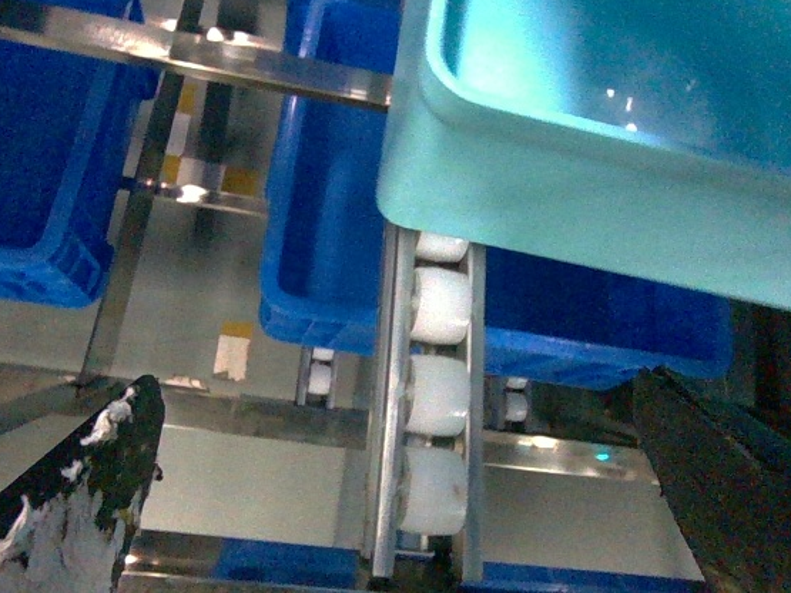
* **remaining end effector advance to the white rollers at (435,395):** 9cm
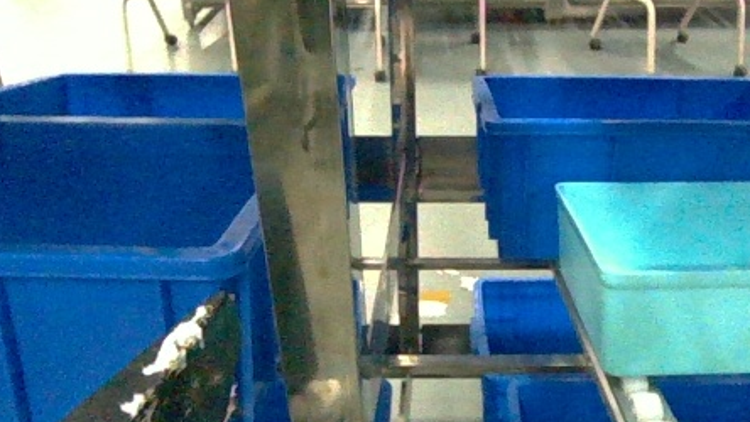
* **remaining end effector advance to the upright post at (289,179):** 16cm
